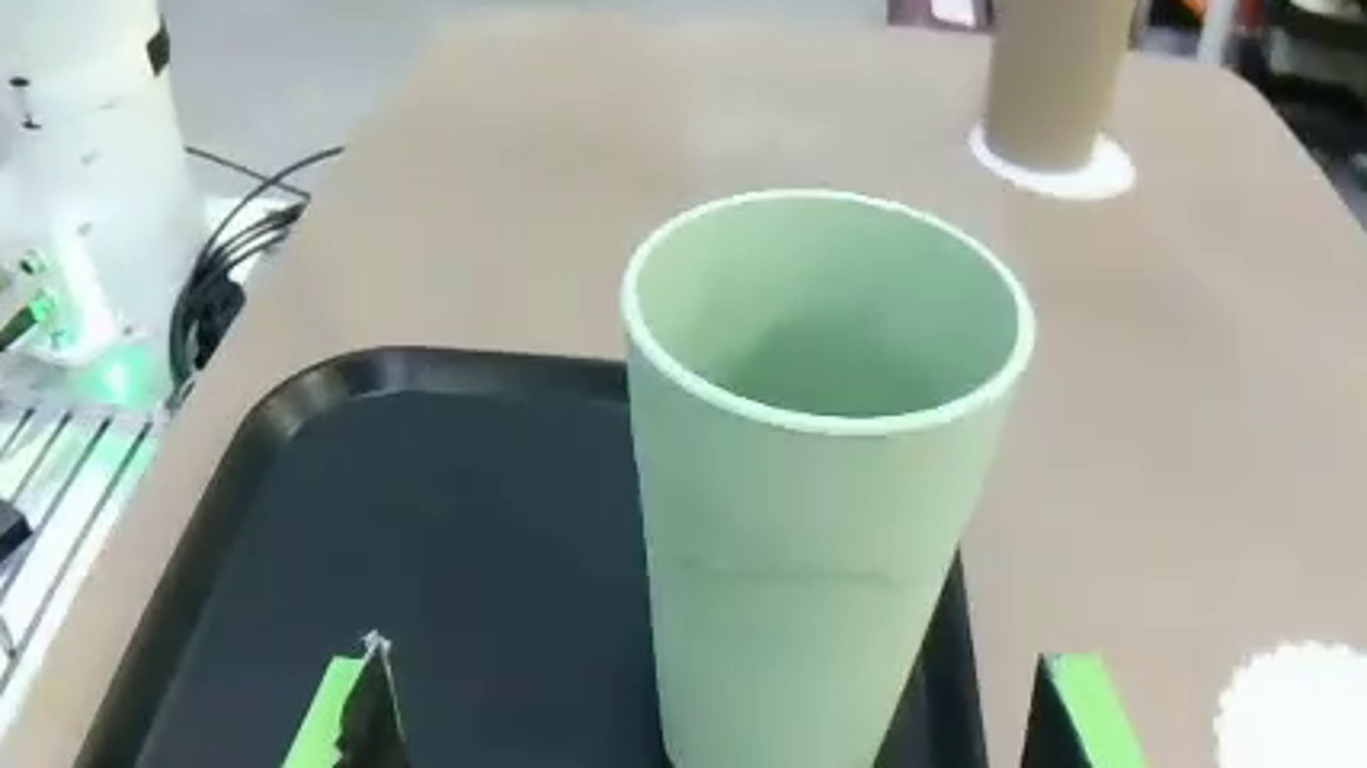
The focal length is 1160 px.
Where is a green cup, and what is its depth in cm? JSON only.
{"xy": [821, 494], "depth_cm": 21.8}
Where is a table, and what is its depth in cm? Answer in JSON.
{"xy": [1259, 417], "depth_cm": 46.4}
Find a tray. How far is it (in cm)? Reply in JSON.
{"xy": [430, 609], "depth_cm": 36.9}
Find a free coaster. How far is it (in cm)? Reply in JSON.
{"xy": [1330, 747], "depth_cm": 32.9}
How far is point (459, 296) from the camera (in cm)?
51.5
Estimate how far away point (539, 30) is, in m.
0.766
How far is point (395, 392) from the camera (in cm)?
45.6
